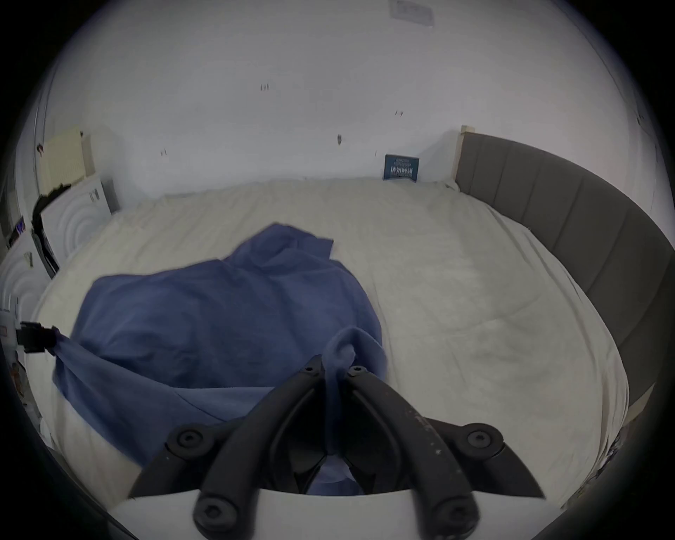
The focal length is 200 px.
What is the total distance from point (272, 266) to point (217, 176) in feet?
2.929

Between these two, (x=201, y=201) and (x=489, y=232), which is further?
(x=201, y=201)

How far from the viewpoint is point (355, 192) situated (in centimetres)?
65.1

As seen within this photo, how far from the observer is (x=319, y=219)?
0.461 meters

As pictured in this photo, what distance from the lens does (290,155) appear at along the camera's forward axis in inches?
32.37

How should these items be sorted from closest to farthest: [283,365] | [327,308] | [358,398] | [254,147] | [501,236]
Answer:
[358,398]
[283,365]
[327,308]
[501,236]
[254,147]

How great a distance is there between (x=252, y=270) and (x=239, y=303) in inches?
2.42

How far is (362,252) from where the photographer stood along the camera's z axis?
35.7 cm

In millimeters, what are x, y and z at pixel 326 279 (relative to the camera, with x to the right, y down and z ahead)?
(-15, 12, 274)

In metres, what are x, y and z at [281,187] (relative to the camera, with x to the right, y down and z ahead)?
(-0.214, -0.315, 0.702)

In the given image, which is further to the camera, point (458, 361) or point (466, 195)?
point (466, 195)

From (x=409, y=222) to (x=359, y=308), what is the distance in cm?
31.0

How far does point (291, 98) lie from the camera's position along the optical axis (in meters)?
0.649

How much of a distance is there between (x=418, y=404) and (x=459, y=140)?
108.6 cm

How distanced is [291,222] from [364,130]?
0.652 m

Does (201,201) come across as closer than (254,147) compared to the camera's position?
Yes

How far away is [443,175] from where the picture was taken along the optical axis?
0.886 m

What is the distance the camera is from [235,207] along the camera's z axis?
1.789 feet

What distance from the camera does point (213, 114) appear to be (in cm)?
63.7

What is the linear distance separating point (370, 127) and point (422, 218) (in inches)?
23.20

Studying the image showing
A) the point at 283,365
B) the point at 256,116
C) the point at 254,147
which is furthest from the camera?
the point at 254,147

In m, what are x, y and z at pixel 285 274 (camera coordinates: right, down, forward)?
(-0.076, 0.005, 0.287)

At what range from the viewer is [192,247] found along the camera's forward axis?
367 mm
